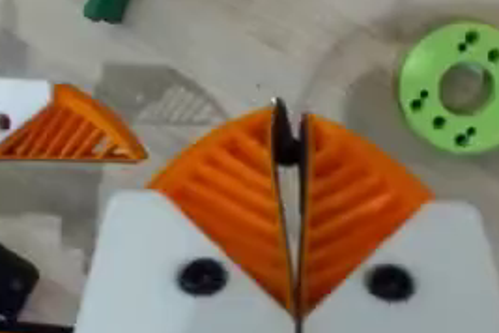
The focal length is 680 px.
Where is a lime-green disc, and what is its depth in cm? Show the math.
Pixel: (471, 43)
Opposite edges: (466, 21), (466, 152)
Span in pixels = 152 − 21 = 131 px
Real span ≈ 8.8 cm
Depth = focal length × real span / span in pixels = 680 × 8.8 / 131 = 45.7 cm
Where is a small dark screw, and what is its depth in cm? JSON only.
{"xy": [389, 281], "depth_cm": 12.1}
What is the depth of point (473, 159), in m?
0.482
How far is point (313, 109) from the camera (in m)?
0.496
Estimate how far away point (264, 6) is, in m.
0.495
